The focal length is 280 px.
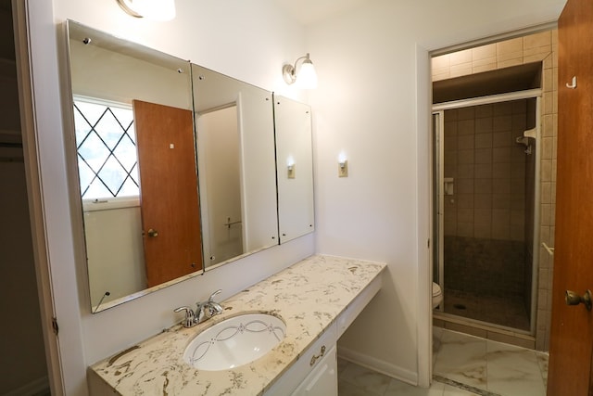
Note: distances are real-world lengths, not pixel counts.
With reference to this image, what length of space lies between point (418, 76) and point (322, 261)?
134cm

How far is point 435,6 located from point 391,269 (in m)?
1.60

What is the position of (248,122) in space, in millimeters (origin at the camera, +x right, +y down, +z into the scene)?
(-282, -443, 1630)

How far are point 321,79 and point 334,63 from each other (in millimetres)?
135

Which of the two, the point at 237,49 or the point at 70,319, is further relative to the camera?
the point at 237,49

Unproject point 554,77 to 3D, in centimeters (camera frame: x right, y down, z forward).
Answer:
(183, -86, 196)

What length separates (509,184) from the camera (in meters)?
2.95

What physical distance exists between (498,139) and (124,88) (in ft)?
11.2

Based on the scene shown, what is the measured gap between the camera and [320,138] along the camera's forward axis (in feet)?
6.72

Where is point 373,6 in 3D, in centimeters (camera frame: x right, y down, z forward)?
(49, -122, 176)

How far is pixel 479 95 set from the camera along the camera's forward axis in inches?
118

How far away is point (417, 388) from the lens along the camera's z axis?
179 cm

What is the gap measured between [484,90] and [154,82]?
10.2 feet

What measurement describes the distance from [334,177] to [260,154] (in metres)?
0.60

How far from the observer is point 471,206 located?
3.17m

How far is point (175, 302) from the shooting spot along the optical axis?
1.20 metres

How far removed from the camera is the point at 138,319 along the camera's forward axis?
1.07 metres

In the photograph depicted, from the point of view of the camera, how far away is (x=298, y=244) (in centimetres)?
200

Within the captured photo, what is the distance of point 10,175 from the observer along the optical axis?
1.64 metres

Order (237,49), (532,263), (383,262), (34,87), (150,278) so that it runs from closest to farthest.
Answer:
1. (34,87)
2. (150,278)
3. (237,49)
4. (383,262)
5. (532,263)

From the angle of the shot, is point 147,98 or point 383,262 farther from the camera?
point 383,262

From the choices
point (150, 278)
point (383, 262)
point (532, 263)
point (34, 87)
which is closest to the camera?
point (34, 87)

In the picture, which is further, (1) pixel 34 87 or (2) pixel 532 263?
(2) pixel 532 263
